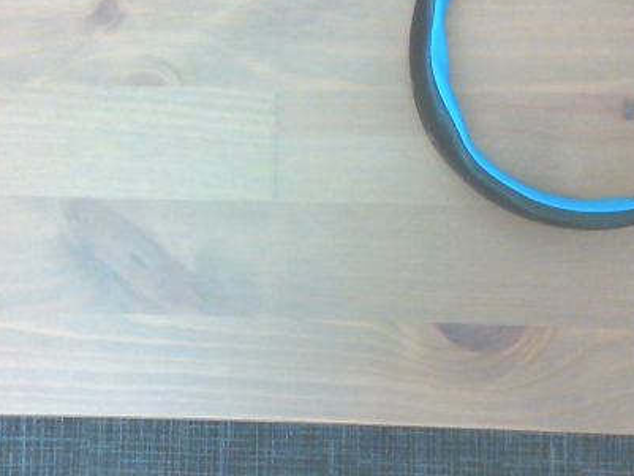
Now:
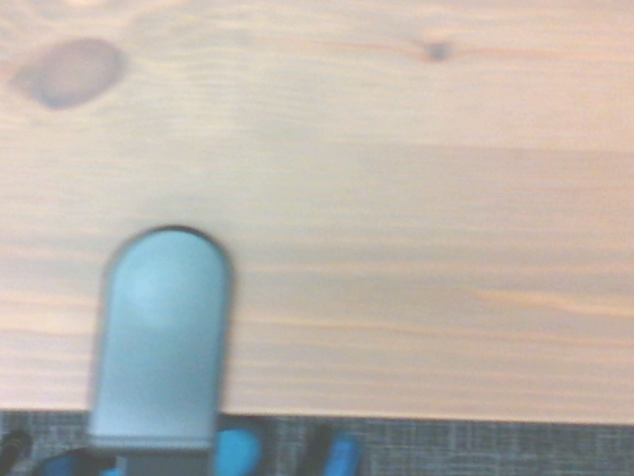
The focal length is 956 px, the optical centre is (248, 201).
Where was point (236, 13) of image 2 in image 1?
out of view
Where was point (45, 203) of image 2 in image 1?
out of view
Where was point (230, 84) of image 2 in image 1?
out of view
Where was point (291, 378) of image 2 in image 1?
out of view
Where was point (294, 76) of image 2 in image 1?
out of view
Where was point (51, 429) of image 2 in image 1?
out of view
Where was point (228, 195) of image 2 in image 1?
out of view
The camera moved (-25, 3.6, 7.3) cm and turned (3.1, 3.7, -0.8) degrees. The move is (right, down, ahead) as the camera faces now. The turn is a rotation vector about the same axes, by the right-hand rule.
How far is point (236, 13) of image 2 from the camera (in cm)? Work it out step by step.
In image 1: out of view, so can't triangulate
Estimated depth ≈ 31.1 cm
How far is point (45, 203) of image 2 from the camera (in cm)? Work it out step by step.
In image 1: out of view, so can't triangulate
Estimated depth ≈ 30.1 cm
